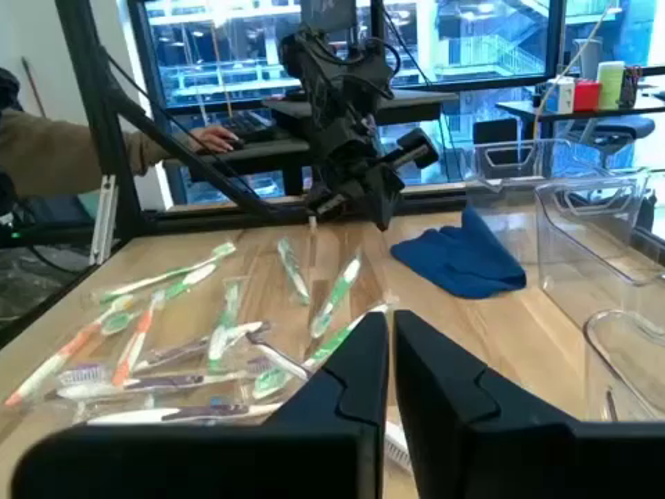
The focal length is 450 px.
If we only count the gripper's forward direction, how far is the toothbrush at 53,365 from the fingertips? approximately 9 inches
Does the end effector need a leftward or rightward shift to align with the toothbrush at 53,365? left
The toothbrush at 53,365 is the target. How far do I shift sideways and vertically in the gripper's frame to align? left by 11 inches / down by 7 inches
